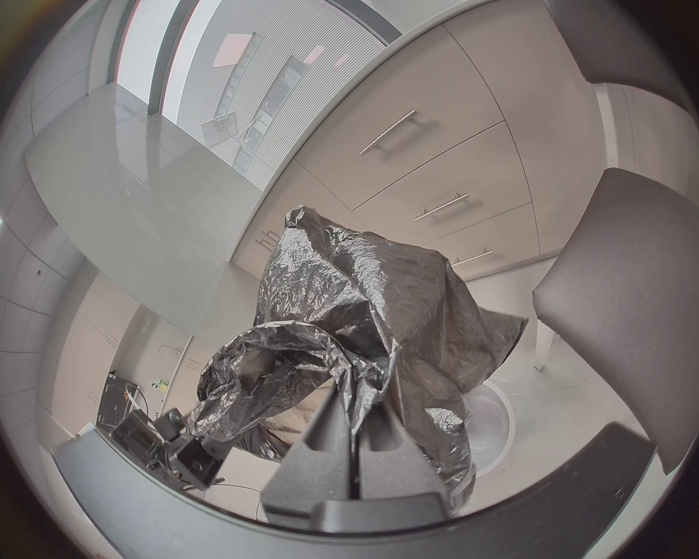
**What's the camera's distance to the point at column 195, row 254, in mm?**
approximately 826mm

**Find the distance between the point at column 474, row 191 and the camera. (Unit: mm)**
approximately 386mm

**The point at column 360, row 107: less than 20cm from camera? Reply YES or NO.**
NO

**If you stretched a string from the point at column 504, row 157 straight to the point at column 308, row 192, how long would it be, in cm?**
approximately 51.3cm

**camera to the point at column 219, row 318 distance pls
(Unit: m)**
approximately 0.853m

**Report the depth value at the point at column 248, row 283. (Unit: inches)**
approximately 40.5in

